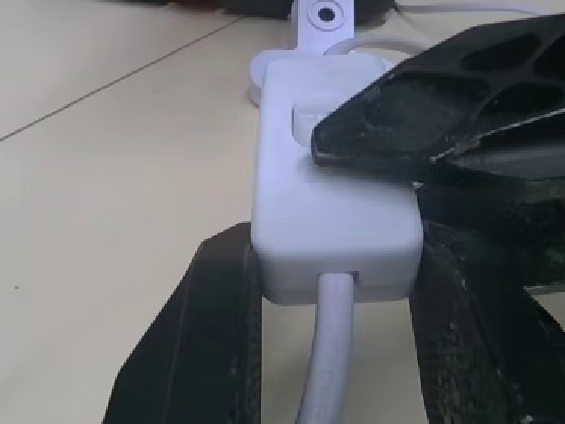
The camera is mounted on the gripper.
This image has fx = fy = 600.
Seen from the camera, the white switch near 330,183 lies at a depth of 8.8 cm.
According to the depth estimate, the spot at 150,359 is 6.7 cm from the camera.
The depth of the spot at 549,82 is 7.9 cm.
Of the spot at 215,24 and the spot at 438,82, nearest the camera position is the spot at 438,82.
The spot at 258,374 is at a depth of 7.6 cm.
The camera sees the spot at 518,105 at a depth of 8.1 cm.
